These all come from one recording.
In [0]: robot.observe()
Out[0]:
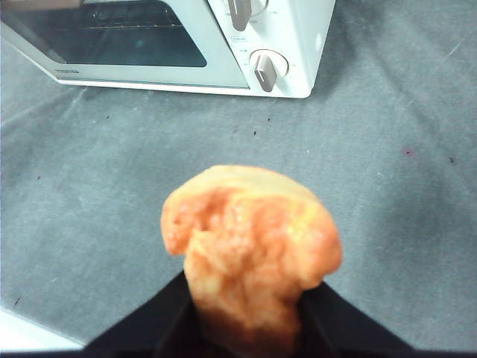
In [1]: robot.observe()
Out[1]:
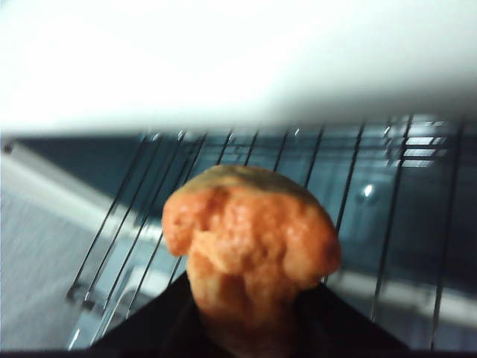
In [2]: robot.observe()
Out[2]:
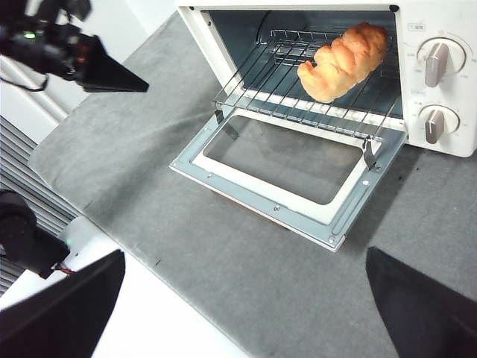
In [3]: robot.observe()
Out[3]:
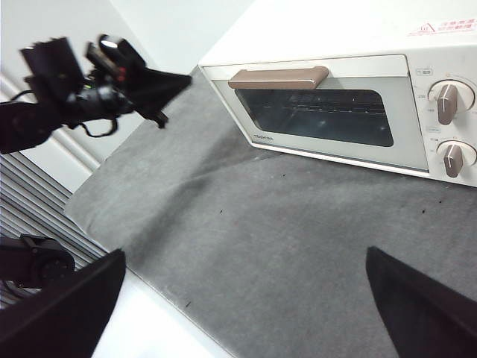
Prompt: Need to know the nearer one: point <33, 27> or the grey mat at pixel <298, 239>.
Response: grey mat at pixel <298, 239>

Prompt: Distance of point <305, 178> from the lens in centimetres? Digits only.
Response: 52.7

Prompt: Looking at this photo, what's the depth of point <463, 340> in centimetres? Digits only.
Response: 7.4

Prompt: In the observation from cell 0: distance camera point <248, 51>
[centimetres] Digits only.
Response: 29.4

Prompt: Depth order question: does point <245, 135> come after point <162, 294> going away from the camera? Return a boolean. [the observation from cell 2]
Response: True

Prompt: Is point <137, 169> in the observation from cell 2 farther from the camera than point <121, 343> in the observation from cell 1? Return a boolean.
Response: True

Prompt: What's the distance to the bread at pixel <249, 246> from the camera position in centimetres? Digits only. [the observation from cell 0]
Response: 7.9

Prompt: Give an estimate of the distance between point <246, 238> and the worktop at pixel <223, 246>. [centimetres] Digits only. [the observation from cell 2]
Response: 3.2

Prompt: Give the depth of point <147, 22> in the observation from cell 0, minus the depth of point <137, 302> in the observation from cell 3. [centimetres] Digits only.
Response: -20.9

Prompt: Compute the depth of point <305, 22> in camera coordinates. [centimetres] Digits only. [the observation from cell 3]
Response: 40.6

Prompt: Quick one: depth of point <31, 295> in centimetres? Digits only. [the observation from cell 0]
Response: 38.3

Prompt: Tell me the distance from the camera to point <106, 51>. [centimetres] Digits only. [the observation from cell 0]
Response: 40.1

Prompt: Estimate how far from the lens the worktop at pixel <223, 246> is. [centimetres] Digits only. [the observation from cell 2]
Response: 44.2

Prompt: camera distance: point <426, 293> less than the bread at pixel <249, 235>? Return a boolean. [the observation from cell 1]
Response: False

